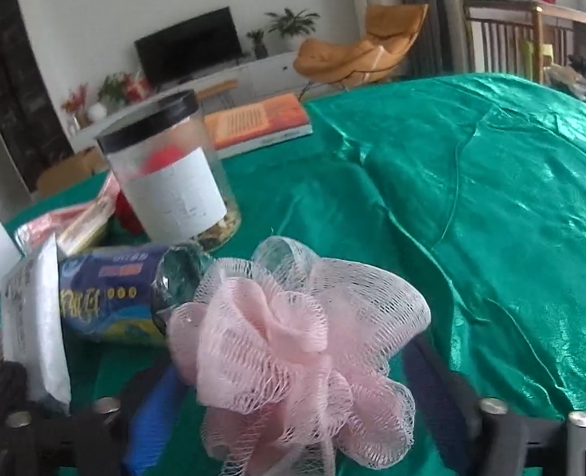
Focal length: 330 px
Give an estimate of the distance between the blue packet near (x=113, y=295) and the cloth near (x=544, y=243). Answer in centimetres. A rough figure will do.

27 centimetres

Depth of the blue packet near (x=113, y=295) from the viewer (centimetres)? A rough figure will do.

The camera is 17 centimetres from the blue packet near (x=113, y=295).

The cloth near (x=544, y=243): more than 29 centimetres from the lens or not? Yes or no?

no

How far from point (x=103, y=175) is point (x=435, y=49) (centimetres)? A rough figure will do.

243 centimetres

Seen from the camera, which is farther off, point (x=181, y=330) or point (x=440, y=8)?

It's point (x=440, y=8).

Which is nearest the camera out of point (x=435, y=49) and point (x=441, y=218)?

Going with point (x=441, y=218).

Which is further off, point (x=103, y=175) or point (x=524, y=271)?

I'd go with point (x=103, y=175).

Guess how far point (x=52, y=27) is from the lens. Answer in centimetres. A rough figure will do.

199 centimetres, roughly.

